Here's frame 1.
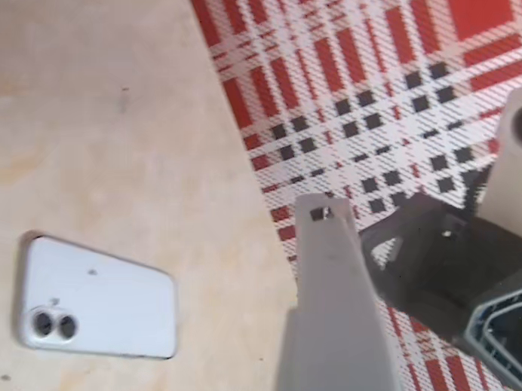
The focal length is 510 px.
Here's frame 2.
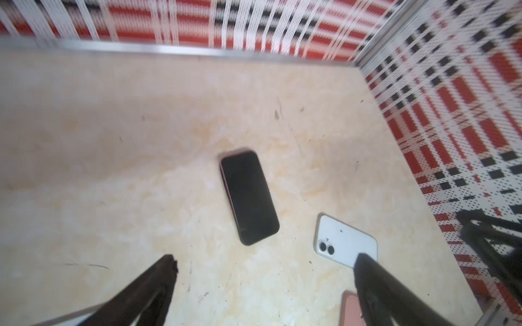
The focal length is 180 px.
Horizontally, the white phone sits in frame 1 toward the left.
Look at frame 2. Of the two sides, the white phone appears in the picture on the right.
